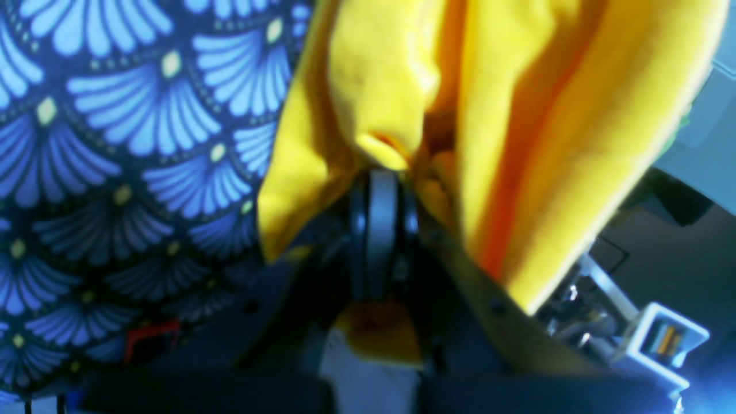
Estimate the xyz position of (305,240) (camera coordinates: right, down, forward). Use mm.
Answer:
(-19, 8, 88)

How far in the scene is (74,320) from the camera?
3.94 inches

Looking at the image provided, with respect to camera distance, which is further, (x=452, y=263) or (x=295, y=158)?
(x=295, y=158)

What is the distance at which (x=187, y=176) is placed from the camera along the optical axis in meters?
0.096

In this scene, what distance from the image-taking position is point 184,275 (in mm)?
118

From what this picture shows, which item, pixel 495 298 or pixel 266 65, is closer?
pixel 495 298

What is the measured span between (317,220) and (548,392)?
0.071 m

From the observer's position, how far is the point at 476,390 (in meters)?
0.043

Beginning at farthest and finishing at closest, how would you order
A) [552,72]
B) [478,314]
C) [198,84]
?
[552,72]
[198,84]
[478,314]

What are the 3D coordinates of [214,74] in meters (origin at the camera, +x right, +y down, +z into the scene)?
(-0.043, -0.037, 0.084)

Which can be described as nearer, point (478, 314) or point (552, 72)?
point (478, 314)

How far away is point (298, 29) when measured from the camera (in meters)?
0.092

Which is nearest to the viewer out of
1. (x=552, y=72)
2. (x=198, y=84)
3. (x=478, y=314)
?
(x=478, y=314)

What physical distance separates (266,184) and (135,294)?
0.059 m

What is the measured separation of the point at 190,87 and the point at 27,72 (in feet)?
0.099

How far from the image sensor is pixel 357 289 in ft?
0.339

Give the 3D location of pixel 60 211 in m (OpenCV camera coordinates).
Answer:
(-0.082, 0.000, 0.080)

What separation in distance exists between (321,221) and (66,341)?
0.313 ft

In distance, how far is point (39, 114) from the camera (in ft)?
0.217

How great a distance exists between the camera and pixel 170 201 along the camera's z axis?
9.7 centimetres

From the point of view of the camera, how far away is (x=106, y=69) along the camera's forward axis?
0.069 meters

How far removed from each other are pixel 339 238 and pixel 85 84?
0.069 metres

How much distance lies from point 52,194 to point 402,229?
0.092 m
